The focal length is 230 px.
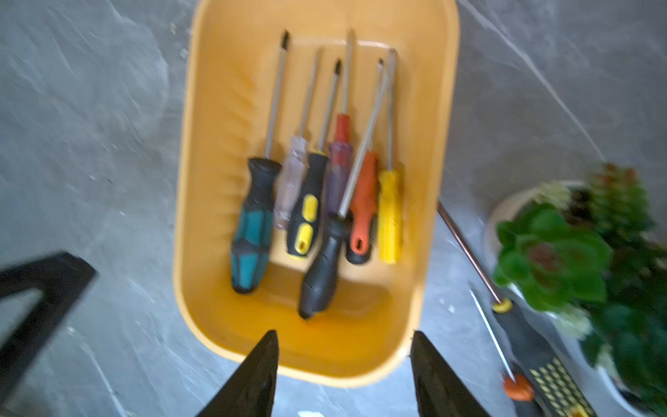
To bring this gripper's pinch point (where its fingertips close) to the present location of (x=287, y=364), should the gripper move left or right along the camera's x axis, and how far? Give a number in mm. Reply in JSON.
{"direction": "left", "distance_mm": 35}

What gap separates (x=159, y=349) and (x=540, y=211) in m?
0.349

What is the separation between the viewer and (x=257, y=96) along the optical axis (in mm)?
215

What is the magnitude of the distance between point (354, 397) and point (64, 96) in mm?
416

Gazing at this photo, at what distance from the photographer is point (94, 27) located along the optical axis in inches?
9.57

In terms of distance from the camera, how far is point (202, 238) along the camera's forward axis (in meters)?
0.185

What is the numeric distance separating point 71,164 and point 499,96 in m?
0.425

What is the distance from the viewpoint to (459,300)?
19.6 cm

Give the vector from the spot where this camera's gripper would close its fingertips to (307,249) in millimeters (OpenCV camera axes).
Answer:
(-24, -18, 104)

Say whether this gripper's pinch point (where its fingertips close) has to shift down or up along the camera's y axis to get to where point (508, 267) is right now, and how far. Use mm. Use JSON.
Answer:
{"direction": "up", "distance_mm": 19}

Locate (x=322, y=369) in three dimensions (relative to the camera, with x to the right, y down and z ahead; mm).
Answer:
(-9, 104, 162)

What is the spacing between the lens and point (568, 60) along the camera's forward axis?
0.178 metres

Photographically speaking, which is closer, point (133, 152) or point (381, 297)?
point (381, 297)

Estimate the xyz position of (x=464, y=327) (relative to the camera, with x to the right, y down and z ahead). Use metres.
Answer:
(0.109, 0.093, 0.196)

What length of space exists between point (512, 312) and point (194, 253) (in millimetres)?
245

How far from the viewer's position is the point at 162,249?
0.787 feet

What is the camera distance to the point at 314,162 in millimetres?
196

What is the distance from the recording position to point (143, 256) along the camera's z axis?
0.799 ft

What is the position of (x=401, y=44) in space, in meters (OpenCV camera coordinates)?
(0.053, -0.123, 0.187)

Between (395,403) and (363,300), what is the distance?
9.0cm

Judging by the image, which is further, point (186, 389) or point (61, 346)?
point (61, 346)

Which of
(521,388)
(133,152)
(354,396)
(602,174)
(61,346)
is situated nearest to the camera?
(602,174)

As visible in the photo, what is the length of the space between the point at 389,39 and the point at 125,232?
310mm

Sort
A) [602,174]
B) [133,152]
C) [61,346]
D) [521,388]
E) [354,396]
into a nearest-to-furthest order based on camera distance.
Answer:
1. [602,174]
2. [521,388]
3. [354,396]
4. [133,152]
5. [61,346]

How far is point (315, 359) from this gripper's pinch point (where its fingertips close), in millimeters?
92

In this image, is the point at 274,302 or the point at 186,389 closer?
the point at 274,302

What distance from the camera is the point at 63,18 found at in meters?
0.249
